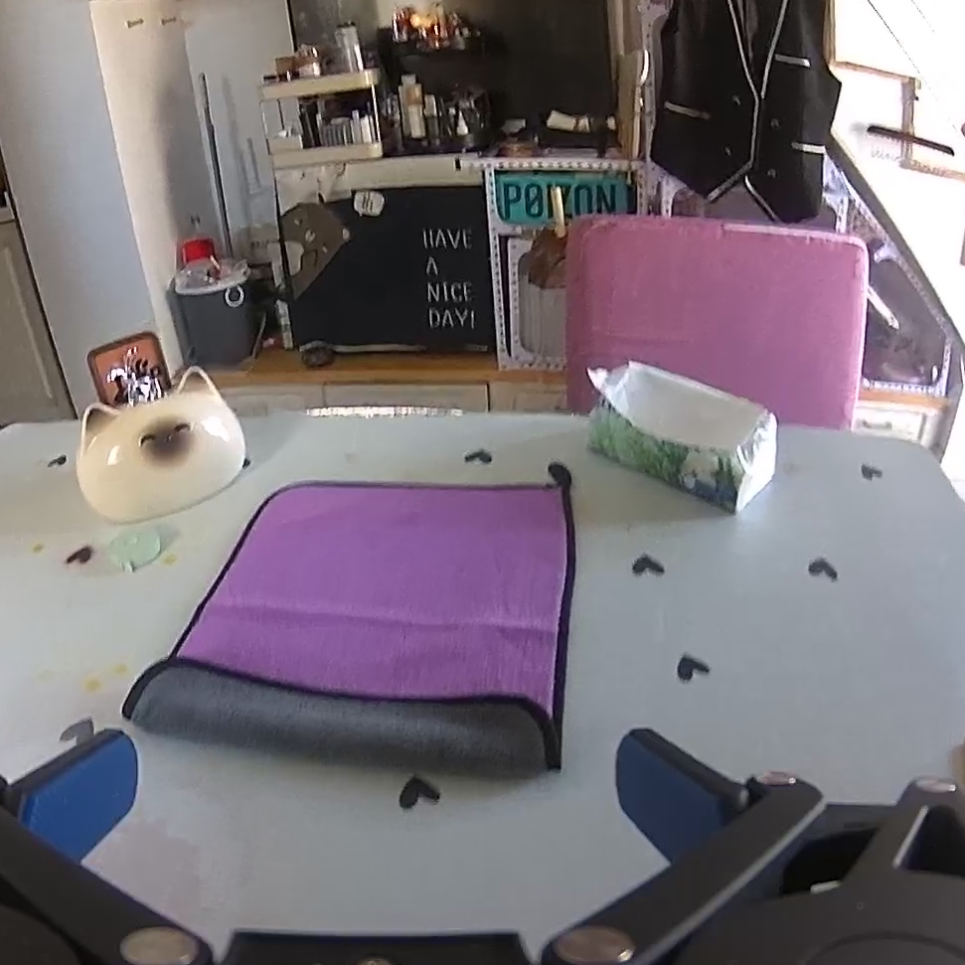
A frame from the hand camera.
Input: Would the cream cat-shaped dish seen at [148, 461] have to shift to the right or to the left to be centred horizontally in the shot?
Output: right
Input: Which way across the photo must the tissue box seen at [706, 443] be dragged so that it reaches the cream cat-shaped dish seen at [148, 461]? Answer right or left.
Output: left
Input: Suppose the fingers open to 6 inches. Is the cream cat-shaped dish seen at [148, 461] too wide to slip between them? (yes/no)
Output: No.
